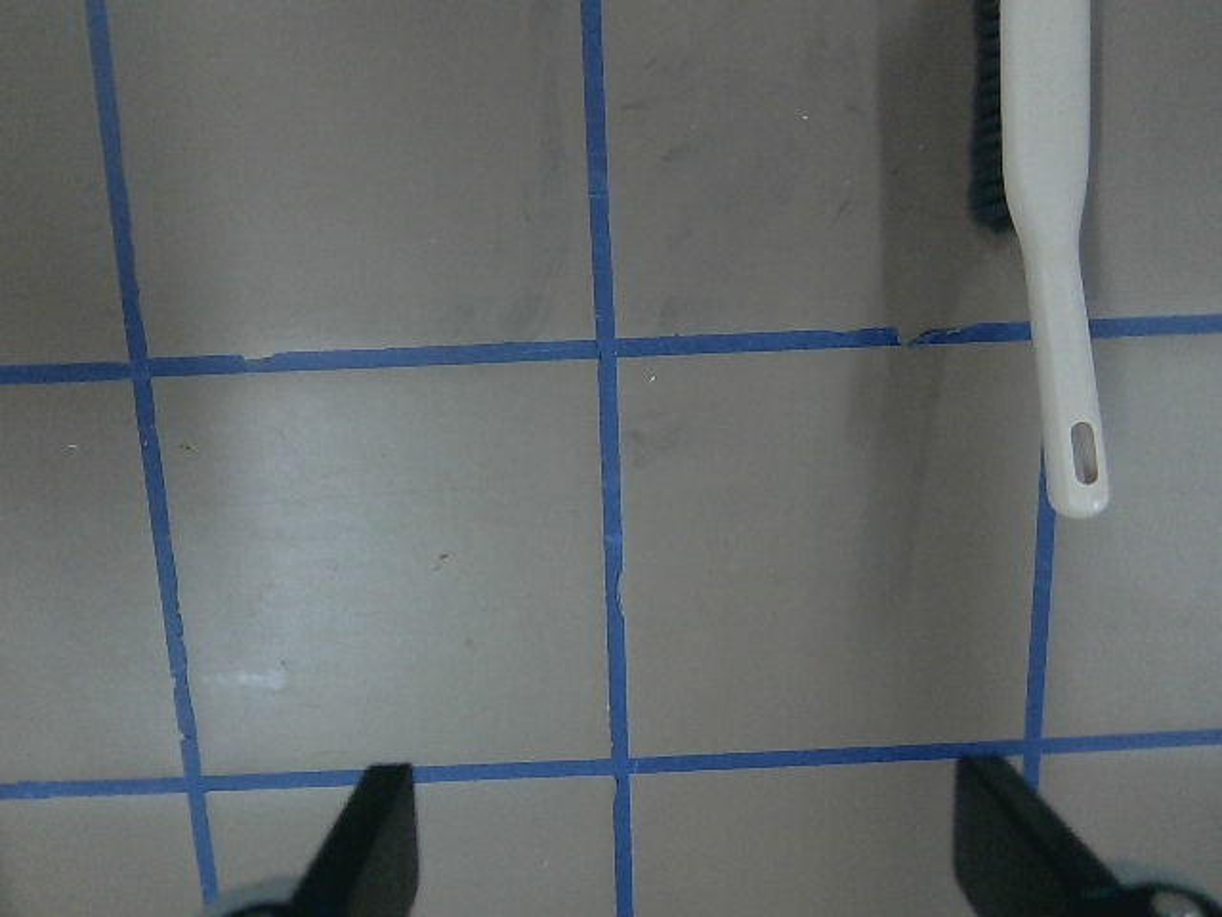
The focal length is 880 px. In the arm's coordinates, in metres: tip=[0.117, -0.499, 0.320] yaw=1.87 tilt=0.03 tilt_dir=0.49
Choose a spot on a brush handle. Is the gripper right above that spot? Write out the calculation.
Brush handle: at (1045, 33)
Spot straight below the gripper: (635, 492)
Offset right in the picture: about 0.183 m
Offset up in the picture: about 0.214 m
Picture right, in the arm's axes = (cos(yaw), sin(yaw)) = (cos(1.87), sin(1.87)) = (-0.295, 0.956)
Picture up, in the arm's axes = (-sin(yaw), cos(yaw)) = (-0.956, -0.295)
Move = offset right * picture right + offset up * picture up = 0.183 * (-0.295, 0.956) + 0.214 * (-0.956, -0.295) = (-0.259, 0.112) m
Goal = tip + move = (0.117, -0.499) + (-0.259, 0.112) = (-0.142, -0.387) m
Length of the move = sqrt((-0.259)^2 + 0.112^2) = 0.282 m
Lined up (within 0.02 m)? 0.282 >= 0.02, so no
